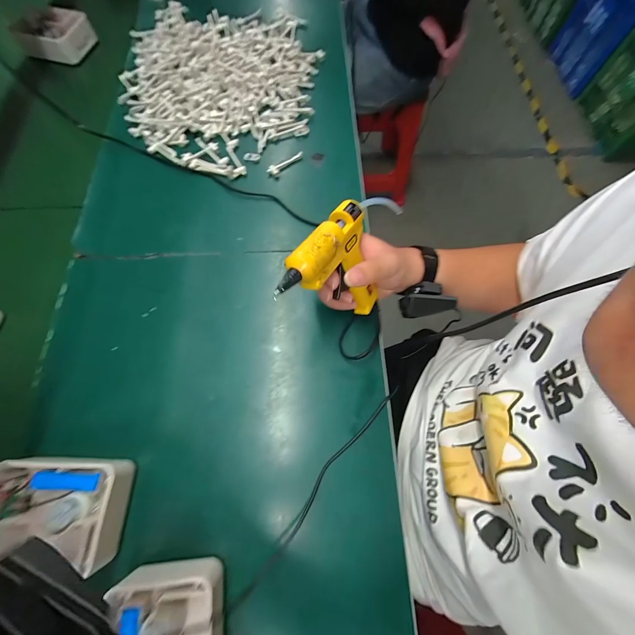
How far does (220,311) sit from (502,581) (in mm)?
398

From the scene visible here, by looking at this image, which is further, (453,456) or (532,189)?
(532,189)

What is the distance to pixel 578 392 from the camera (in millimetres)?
210

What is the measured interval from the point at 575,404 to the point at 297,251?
24.5 cm

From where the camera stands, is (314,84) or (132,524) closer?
(132,524)

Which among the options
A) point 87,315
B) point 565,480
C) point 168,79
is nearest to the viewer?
point 565,480

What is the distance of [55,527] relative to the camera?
0.268 meters

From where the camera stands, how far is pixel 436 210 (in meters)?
1.607

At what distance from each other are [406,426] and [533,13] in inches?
108.89

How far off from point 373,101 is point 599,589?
111.6 centimetres

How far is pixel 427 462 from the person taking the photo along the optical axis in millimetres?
367

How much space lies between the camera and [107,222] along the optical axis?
0.428 metres

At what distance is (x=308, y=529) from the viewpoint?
37.2 cm

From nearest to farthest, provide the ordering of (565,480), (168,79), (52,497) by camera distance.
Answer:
(565,480) < (52,497) < (168,79)

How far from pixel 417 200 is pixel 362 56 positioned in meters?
0.852

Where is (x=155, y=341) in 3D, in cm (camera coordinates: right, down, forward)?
(-21.6, 3.2, 37.5)

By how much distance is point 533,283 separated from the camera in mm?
315

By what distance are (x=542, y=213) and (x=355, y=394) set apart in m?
1.908

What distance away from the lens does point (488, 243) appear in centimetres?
175.4

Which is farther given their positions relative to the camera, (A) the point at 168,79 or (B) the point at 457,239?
(B) the point at 457,239

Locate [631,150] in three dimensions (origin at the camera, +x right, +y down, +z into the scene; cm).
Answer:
(158.3, -84.1, 142.0)

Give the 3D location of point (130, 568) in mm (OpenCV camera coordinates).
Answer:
(-189, 253, 284)

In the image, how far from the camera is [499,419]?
0.273 metres
